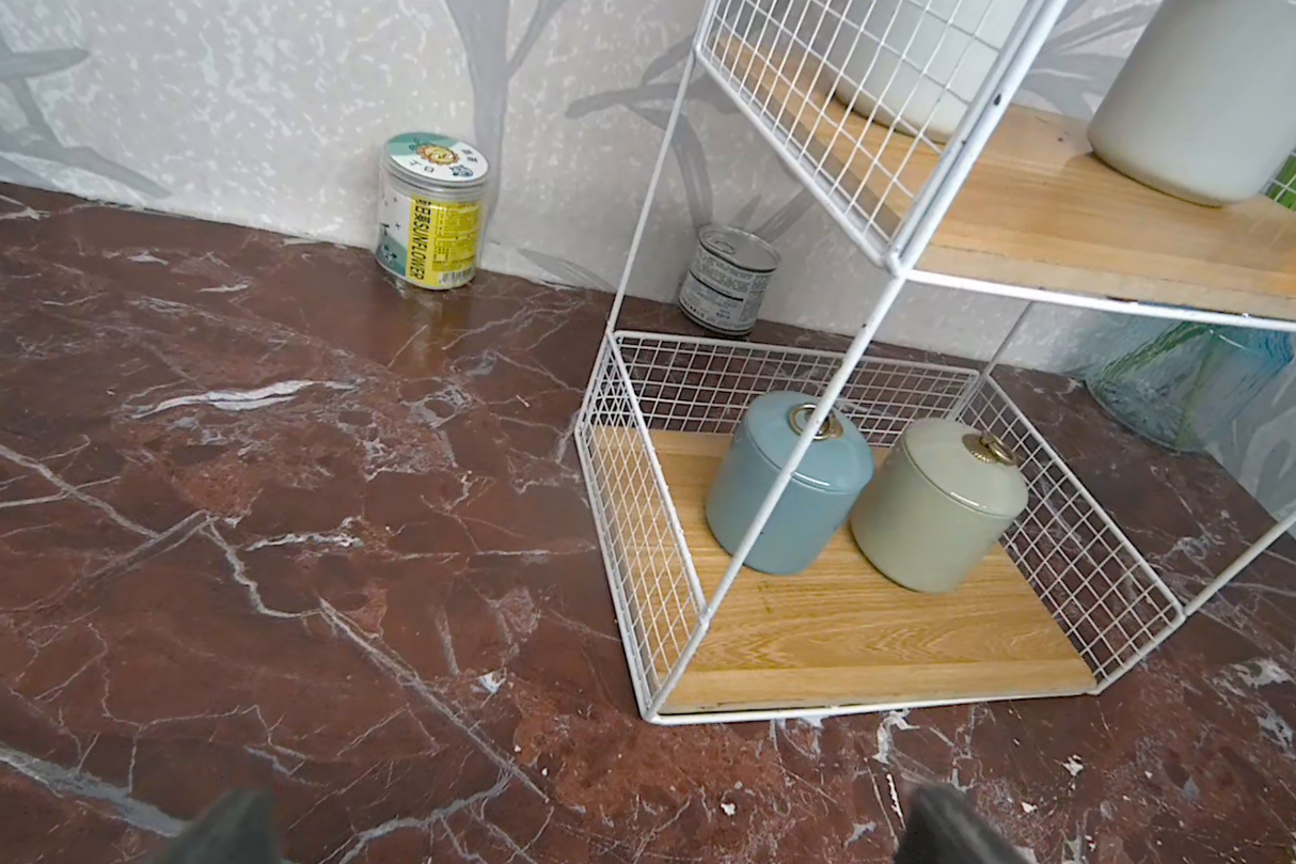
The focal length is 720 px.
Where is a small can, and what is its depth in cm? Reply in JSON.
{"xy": [728, 279], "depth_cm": 61.2}
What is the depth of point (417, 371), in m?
0.498
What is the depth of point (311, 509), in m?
0.391
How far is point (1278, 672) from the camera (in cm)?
51.0
